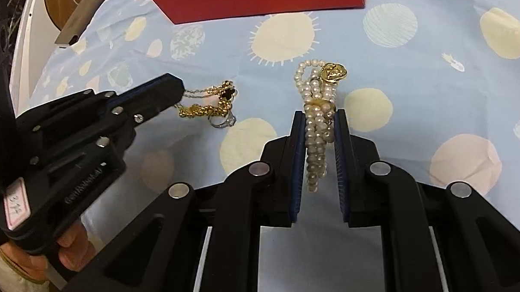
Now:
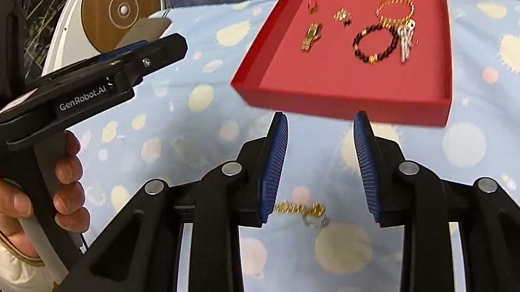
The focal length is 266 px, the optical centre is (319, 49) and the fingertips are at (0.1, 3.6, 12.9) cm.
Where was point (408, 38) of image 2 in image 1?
out of view
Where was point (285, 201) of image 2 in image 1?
[193, 105]
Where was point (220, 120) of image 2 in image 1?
[148, 42]
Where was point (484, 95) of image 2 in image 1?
out of view
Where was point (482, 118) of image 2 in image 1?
out of view
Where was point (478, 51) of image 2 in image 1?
out of view
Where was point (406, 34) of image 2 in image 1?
out of view
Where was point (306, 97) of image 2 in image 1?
out of view
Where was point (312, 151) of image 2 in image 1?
[223, 50]
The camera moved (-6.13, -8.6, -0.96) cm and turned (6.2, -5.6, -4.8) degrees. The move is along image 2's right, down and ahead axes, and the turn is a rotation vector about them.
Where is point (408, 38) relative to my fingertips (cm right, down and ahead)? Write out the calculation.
Same point in image 1: out of view, so can't triangulate
Depth by eye ≈ 31.3 cm
Right of the camera ≈ 11.0 cm
Down from the camera ≈ -1.3 cm
Offset = (right, down, depth) - fingertips = (11.0, -1.3, 31.3) - (0.1, 3.6, 12.9) = (10.9, -4.9, 18.4) cm
Would the fingertips close on that exact spot? no
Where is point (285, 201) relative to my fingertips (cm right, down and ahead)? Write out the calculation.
Same point in image 1: (193, 105)
Lens distortion: too large to triangulate
Depth by eye ≈ 22.9 cm
Right of the camera ≈ -3.4 cm
Down from the camera ≈ 15.0 cm
Offset = (right, down, depth) - fingertips = (-3.4, 15.0, 22.9) - (0.1, 3.6, 12.9) = (-3.5, 11.4, 10.0) cm
Would the fingertips close on that exact spot? no
